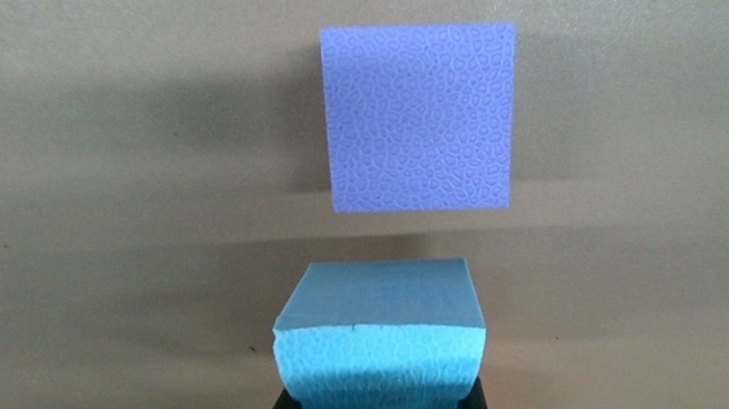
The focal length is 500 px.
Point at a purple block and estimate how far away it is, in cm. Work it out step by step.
Position in the image: (418, 96)
Opposite edges: (326, 120), (510, 115)
Apparent size = sqrt((510 - 326)**2 + (120 - 115)**2) = 184 px
True size ~ 5.8 cm
Distance from the camera = focal length * true size / apparent size = 500 * 5.8 / 184 = 15.8 cm
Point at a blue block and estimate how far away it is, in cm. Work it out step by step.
Position in the image: (378, 348)
Opposite edges: (289, 391), (471, 384)
Apparent size = sqrt((471 - 289)**2 + (391 - 384)**2) = 182 px
True size ~ 5.1 cm
Distance from the camera = focal length * true size / apparent size = 500 * 5.1 / 182 = 14.0 cm
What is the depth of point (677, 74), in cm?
21.3
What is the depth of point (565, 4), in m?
0.20
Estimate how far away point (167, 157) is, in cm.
22.3
